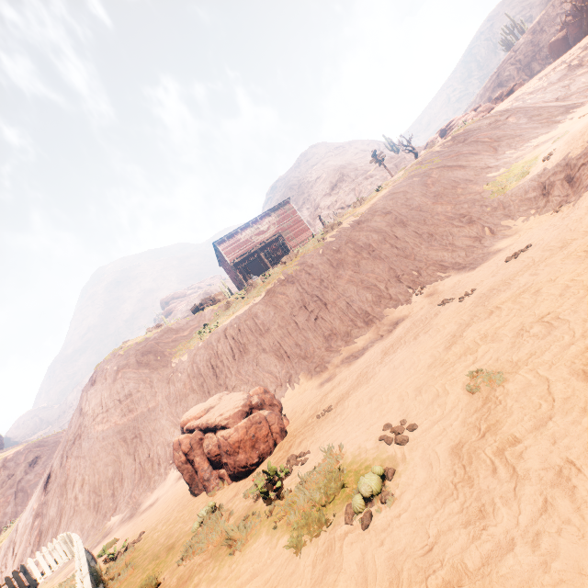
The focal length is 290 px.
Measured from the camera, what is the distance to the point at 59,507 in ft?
49.2

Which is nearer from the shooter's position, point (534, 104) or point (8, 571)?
point (8, 571)

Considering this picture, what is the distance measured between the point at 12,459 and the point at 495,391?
165 ft

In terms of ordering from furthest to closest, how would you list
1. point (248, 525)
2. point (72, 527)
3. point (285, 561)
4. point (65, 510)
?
point (65, 510) → point (72, 527) → point (248, 525) → point (285, 561)

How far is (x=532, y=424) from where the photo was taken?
3.11 metres

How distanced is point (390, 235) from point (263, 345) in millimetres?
8499

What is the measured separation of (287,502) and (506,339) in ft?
14.6

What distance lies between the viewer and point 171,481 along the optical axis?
11.9 meters

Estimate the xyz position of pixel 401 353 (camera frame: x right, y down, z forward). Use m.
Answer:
(2.89, 1.60, 7.93)

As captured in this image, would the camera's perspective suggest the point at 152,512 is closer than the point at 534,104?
Yes

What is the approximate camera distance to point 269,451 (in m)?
7.52

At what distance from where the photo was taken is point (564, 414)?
2941mm

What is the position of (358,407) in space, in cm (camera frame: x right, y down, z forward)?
(145, 254, 659)

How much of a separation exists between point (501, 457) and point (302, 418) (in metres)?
6.07

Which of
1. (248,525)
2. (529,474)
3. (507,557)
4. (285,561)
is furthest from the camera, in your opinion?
(248,525)

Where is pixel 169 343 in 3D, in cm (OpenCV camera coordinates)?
(-875, 345, 2066)

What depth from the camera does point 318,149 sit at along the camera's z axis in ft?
254

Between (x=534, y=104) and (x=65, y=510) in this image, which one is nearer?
(x=65, y=510)

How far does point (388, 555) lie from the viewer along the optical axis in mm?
2844

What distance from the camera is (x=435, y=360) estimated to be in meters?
6.02

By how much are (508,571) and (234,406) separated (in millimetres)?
7031

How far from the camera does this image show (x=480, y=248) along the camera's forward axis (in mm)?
12320

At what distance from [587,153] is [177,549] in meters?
15.8
